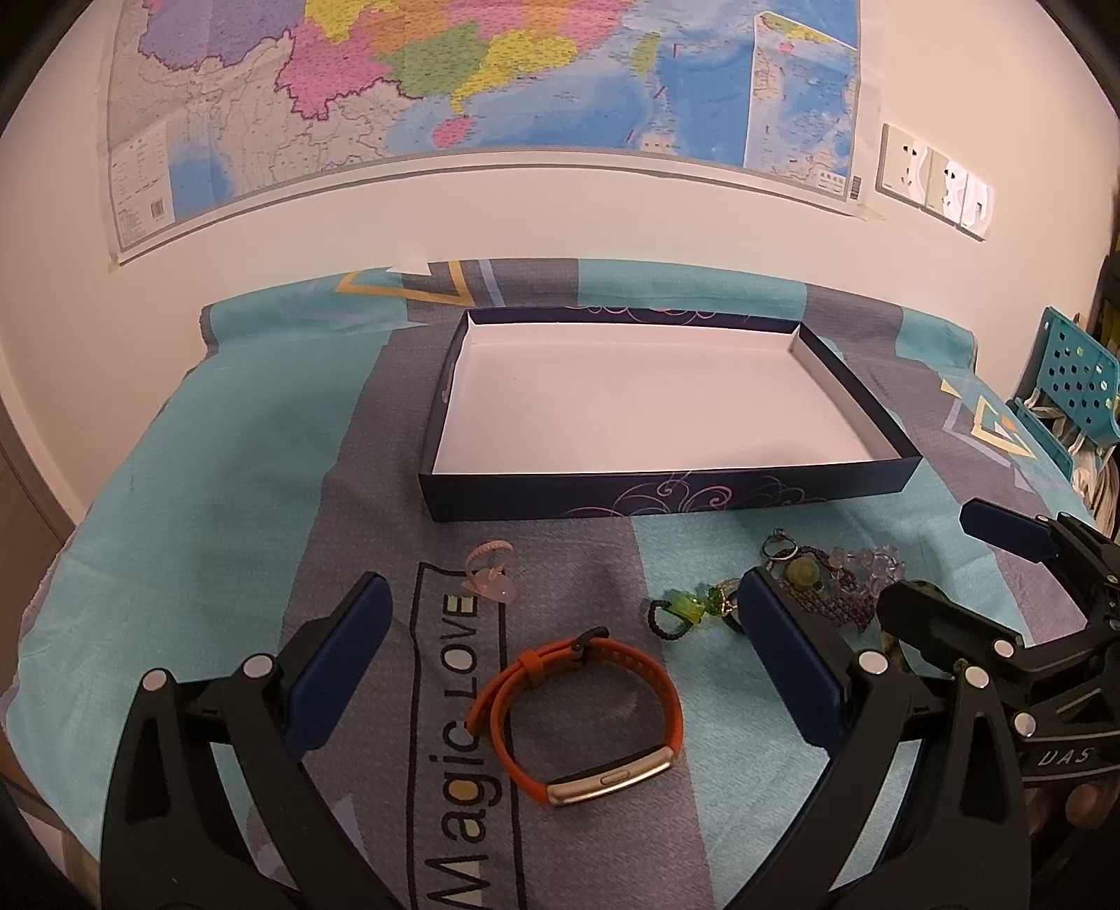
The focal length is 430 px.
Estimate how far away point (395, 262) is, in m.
0.374
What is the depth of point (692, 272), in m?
0.388
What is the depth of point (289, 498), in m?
0.208
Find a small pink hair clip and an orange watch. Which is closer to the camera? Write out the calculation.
Small pink hair clip: pixel (488, 579), depth ≈ 17.6 cm
Orange watch: pixel (565, 655), depth ≈ 14.3 cm
Comparison: 14.3 < 17.6
Answer: orange watch
